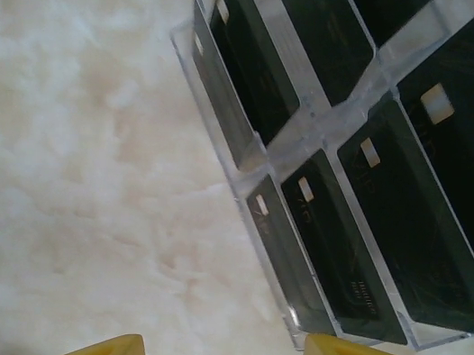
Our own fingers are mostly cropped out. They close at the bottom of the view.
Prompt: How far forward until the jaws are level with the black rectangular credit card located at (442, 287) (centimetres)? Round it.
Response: 3

